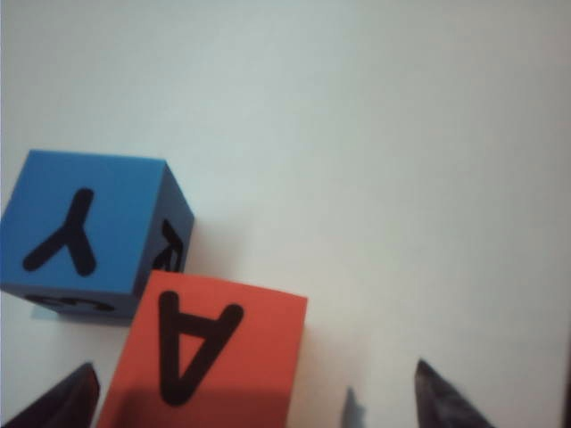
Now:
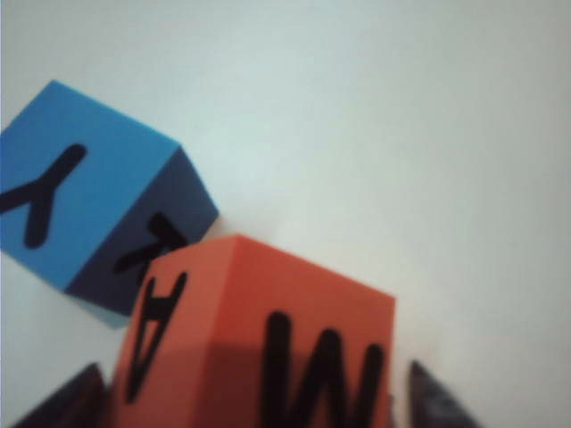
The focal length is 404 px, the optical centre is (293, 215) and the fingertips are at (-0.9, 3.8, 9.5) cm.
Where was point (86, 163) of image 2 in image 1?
[98, 200]
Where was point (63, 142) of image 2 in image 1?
[70, 190]
